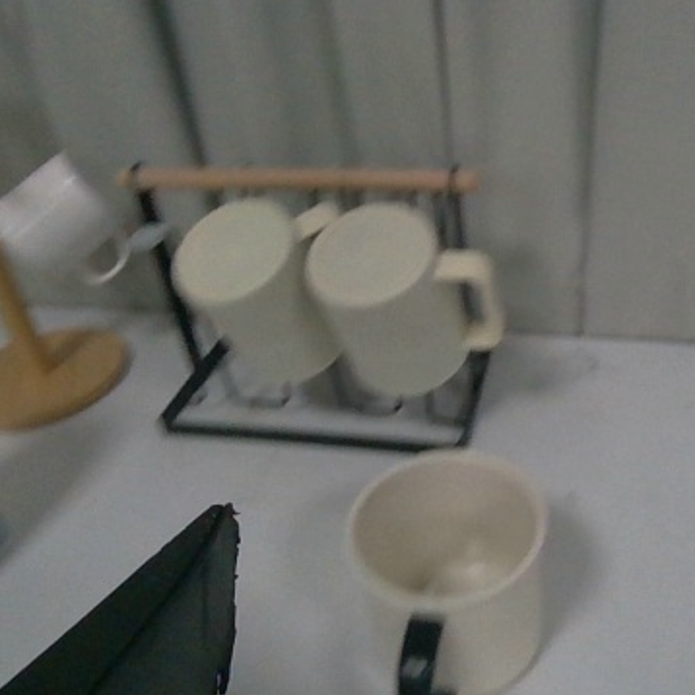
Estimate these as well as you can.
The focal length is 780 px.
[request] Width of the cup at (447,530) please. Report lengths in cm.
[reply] In reality, the cup at (447,530) is 7.8 cm wide.
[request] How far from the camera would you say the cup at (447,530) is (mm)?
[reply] The cup at (447,530) appears at a camera distance of 427 mm.
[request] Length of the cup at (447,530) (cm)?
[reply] The maximum extent of the cup at (447,530) is roughly 11.9 cm.
